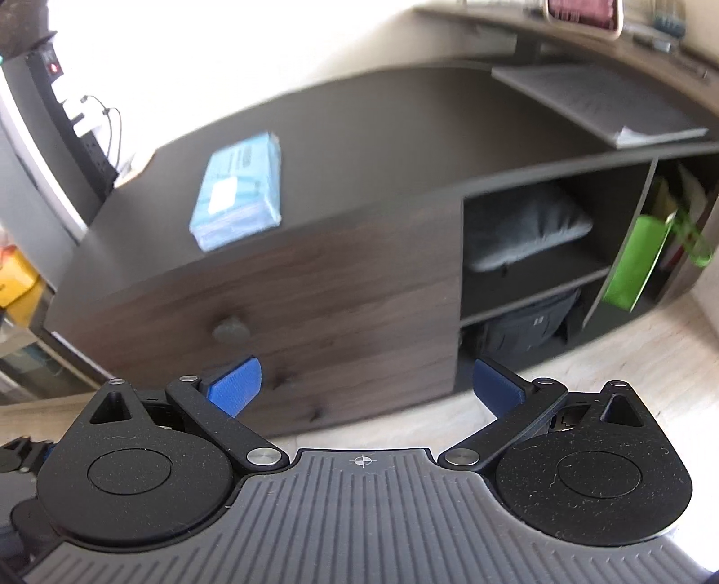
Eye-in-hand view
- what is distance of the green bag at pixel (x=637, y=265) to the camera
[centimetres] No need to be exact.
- 63 centimeters
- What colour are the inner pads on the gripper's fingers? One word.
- Blue
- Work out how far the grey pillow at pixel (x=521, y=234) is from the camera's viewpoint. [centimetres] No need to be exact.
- 53 centimeters
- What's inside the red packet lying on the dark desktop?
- The packet is light blue; its contents aren't visible.
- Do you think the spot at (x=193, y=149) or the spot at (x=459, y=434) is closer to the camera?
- the spot at (x=193, y=149)
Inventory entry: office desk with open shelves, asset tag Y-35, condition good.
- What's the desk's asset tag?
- Y-35
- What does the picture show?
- A gripper faces a dark wooden desk with a packet on top, drawers on the left and open shelves holding various items on the right.
